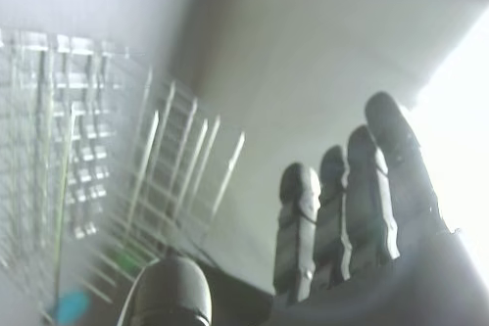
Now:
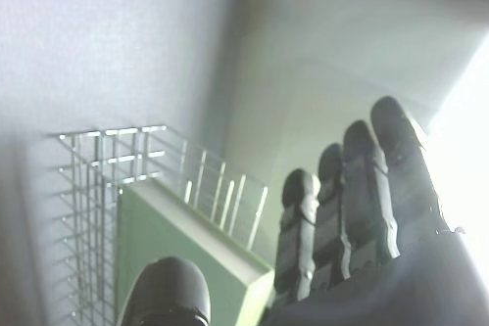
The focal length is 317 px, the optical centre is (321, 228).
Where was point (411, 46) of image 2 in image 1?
[409, 7]
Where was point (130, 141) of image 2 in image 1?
[84, 64]
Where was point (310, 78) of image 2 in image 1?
[297, 26]
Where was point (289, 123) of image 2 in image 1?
[269, 74]
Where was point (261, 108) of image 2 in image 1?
[239, 51]
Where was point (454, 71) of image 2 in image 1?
[448, 42]
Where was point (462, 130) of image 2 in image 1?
[447, 105]
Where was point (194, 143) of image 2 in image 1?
[160, 80]
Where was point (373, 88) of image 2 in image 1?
[364, 47]
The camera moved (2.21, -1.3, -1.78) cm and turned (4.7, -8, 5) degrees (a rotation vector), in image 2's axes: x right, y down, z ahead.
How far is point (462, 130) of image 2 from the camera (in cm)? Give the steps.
Same point in image 1: (447, 105)
Lens distortion: small
Corrected for the turn = (447, 105) rotated by (-4.7, 8, -5) degrees = (486, 114)
Disparity in x = 486 − 462 = 24 px
Pixels from centre = 486 − 321 = 165 px
Depth = (focal length × move right − pixels from centre × move ahead) / disparity = (317 × 2.21 − 165 × (-1.78)) / 24 = (700.57 − (-293.7)) / 24 = 994.27 / 24 = 41.4 cm
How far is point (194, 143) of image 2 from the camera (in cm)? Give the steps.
Same point in image 1: (160, 80)
Lens distortion: small
Corrected for the turn = (160, 80) rotated by (-4.7, 8, -5) degrees = (206, 129)
Disparity in y = 129 − 143 = -14 px
Pixels from centre = 129 − 228 = -99 px
Depth = (focal length × move down − pixels from centre × move ahead) / disparity = (317 × (-1.3) − (-99) × (-1.78)) / (-14) = (-412.1 − 176.22) / (-14) = -588.32 / (-14) = 42.0 cm
